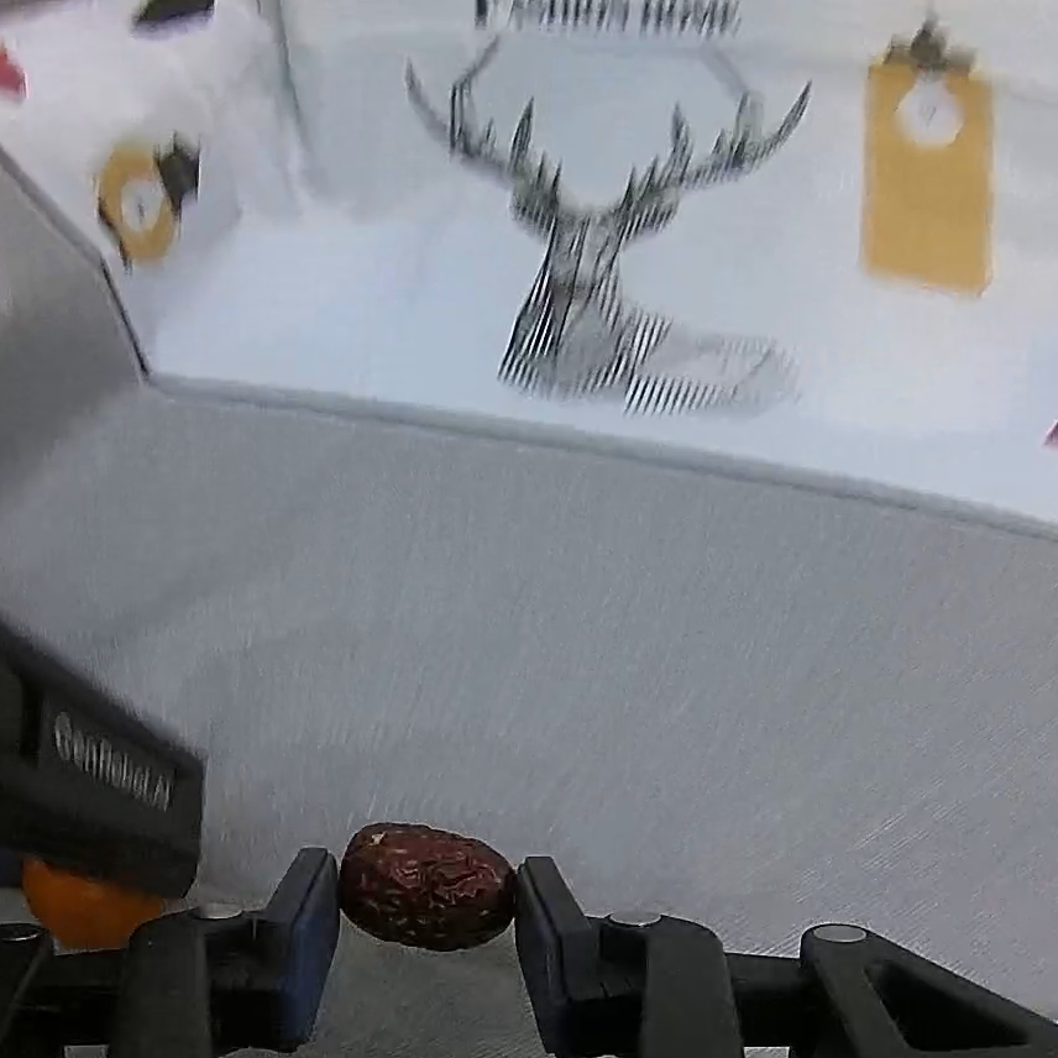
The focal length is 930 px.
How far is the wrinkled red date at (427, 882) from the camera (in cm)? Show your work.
Actual size ≈ 1.9 cm
Endpoints: (412, 948), (441, 829)
Size in pixels = √((441 − 412)² + (948 − 829)²) = 122 px
Distance = focal length × actual size ÷ size in pixels = 930 × 1.9 ÷ 122 = 14.5 cm
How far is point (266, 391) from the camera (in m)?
0.383
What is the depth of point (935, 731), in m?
0.240
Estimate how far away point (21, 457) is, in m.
0.330
